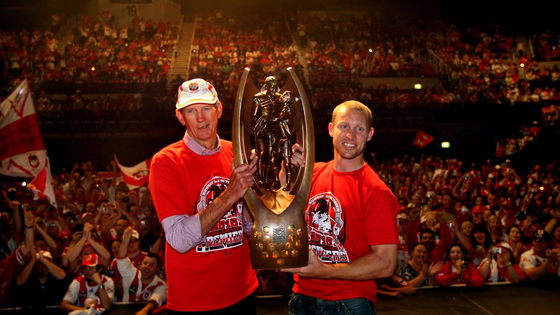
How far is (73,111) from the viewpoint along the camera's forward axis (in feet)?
42.4

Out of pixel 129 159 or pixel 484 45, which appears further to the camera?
pixel 484 45

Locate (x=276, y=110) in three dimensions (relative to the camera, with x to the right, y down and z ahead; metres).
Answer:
(-0.02, -0.23, 2.29)

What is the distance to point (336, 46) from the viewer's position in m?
20.2

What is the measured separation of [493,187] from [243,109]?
8574 millimetres

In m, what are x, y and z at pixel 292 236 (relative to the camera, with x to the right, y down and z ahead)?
(0.06, 0.36, 2.12)

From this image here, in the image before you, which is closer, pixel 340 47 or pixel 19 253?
pixel 19 253

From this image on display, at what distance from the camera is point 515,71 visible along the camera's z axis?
1766 cm

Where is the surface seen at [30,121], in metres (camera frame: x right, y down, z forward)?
(-3.26, -0.47, 6.00)

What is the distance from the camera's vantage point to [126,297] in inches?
196

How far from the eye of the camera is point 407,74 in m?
17.5

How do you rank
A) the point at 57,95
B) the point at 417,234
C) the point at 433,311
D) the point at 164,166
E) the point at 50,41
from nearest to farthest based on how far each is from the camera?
the point at 164,166, the point at 433,311, the point at 417,234, the point at 57,95, the point at 50,41

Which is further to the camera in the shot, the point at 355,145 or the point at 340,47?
the point at 340,47

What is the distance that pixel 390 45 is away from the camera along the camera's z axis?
785 inches

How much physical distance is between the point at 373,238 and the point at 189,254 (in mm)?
925

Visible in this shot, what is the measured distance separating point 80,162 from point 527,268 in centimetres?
1086

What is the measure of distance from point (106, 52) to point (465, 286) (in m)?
17.1

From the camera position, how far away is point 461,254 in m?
5.39

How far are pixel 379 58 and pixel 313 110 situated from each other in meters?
7.07

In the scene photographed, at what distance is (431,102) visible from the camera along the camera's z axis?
14.5m

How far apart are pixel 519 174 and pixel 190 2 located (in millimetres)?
16737

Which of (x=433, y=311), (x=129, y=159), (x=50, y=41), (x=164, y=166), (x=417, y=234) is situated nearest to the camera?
(x=164, y=166)

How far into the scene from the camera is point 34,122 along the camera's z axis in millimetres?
6012
